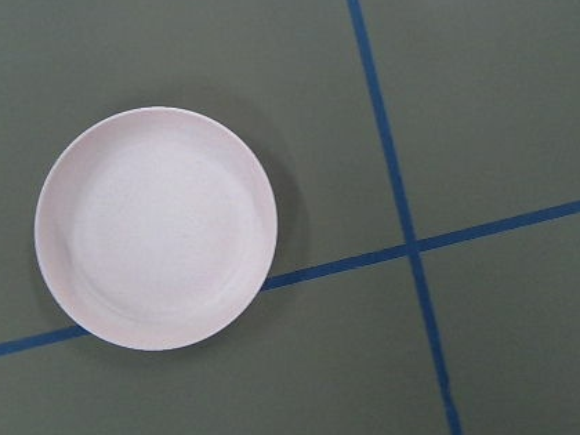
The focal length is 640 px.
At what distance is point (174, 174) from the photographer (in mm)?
545

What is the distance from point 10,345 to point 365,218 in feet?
1.065

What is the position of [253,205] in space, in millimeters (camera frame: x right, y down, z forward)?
(-31, -11, 541)

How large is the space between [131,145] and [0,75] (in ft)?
0.443

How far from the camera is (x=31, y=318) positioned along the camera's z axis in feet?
1.818

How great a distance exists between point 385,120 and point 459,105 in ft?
0.211

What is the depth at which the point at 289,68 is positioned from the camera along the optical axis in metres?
0.550

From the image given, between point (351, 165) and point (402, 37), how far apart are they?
0.392 ft

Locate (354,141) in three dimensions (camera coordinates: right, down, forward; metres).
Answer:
(0.055, -0.066, 0.552)

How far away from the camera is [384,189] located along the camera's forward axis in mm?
553

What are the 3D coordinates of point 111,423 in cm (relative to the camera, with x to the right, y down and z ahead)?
(-15.3, 17.5, 55.6)

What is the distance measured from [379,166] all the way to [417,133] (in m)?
0.044

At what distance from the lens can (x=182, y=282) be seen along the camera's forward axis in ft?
1.794

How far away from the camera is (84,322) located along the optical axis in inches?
20.71

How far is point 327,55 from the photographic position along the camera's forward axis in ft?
1.806

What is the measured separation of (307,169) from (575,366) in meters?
0.280

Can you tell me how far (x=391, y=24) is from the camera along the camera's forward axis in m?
0.550

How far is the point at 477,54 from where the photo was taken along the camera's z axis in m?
0.551
